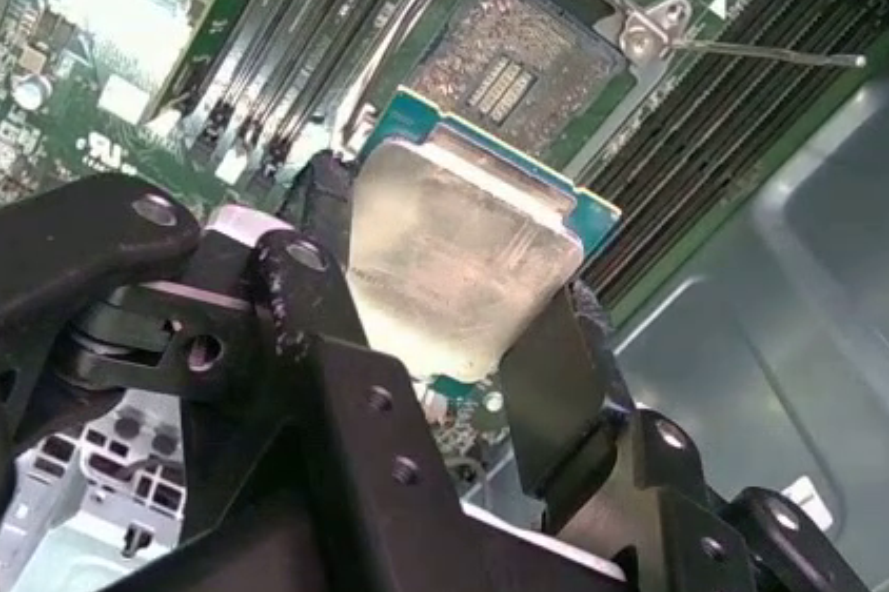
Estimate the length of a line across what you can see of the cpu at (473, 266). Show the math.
Real size: about 4.0 cm
Edges: (351, 196), (541, 305)
Size in the image = sqrt((541 - 351)^2 + (305 - 196)^2) = 219 px
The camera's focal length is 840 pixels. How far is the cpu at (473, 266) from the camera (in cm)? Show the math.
Distance from the camera = focal length * real size / size in the image = 840 * 4.0 / 219 = 15.3 cm
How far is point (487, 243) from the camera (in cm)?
14.5
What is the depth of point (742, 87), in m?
0.252
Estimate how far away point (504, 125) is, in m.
0.258
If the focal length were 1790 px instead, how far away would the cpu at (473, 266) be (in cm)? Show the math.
Distance from the camera = focal length * real size / size in the image = 1790 * 4.0 / 219 = 32.7 cm
